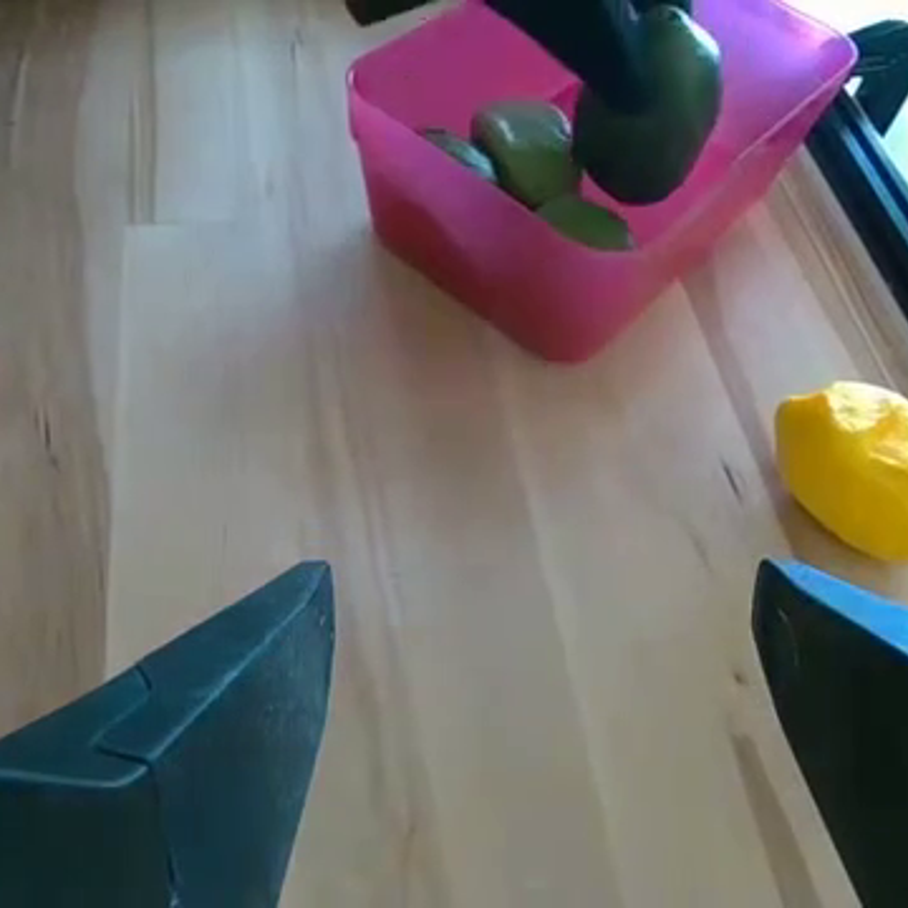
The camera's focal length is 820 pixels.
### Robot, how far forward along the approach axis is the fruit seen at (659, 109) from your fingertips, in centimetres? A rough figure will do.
approx. 21 cm

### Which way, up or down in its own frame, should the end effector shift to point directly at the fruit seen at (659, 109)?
up

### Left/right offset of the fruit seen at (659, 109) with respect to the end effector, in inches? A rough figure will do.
right by 2 in

